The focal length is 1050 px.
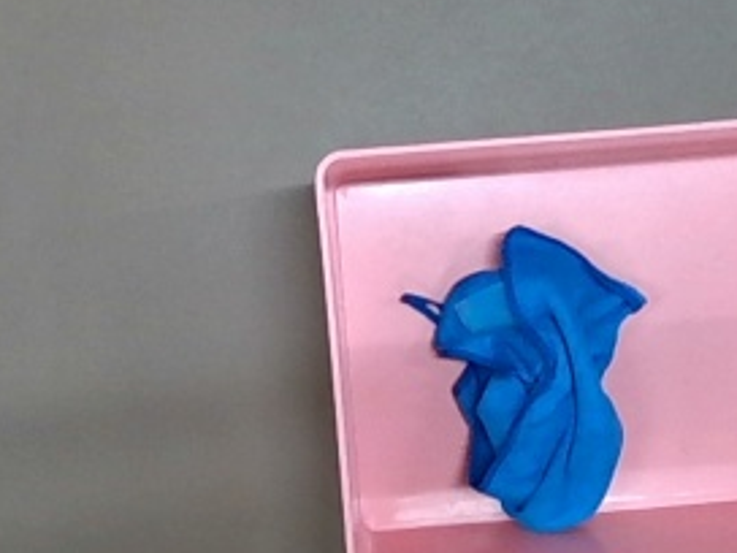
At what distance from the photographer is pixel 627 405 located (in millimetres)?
651

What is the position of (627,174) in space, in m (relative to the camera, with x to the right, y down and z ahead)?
(0.154, -0.060, 0.641)

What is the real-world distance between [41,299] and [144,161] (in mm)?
106

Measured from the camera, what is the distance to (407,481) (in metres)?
0.649

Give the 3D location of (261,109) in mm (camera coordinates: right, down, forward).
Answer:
(-64, -98, 631)

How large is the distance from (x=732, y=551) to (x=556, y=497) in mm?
102

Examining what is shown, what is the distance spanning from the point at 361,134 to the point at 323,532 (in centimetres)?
24.6

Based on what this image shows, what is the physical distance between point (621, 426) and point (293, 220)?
23.0 cm

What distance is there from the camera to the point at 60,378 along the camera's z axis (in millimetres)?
638

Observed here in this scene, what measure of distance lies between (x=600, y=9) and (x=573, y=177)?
0.099 m

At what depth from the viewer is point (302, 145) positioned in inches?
24.94

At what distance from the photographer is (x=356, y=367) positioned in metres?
0.644

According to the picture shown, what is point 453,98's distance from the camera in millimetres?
634

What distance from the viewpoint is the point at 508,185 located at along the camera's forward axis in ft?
2.098

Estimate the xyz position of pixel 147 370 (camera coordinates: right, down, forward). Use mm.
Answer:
(-136, 58, 639)

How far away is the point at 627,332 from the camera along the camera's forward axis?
648 millimetres

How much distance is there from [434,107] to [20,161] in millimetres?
251

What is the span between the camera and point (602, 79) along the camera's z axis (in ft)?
2.088
